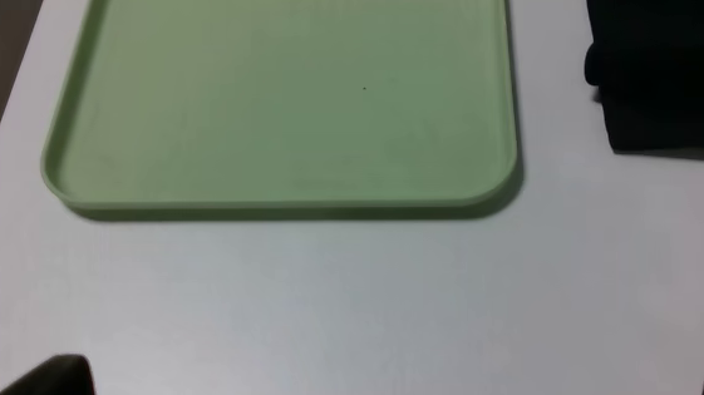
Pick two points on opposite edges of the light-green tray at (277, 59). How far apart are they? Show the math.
True size ≈ 26.9 cm
Edges: (73, 62), (509, 54)
Size in the image = √((509 − 73)² + (62 − 54)²) = 436 px
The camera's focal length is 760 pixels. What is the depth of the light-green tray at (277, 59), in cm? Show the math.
Depth = focal length × true size ÷ size in the image = 760 × 26.9 ÷ 436 = 46.9 cm
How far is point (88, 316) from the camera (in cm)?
39.5
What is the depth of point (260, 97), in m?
0.464
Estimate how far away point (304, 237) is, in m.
0.411
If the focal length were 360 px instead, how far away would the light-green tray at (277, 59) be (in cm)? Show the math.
Depth = focal length × true size ÷ size in the image = 360 × 26.9 ÷ 436 = 22.2 cm
